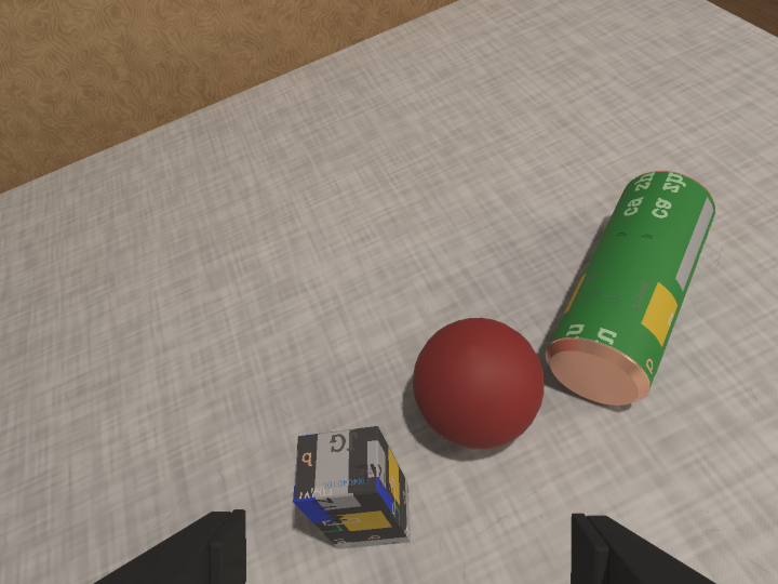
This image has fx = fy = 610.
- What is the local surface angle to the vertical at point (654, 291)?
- 57 degrees
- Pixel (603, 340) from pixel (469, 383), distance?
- 6.8 cm
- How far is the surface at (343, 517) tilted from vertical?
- 0 degrees
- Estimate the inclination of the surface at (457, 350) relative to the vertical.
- 81 degrees
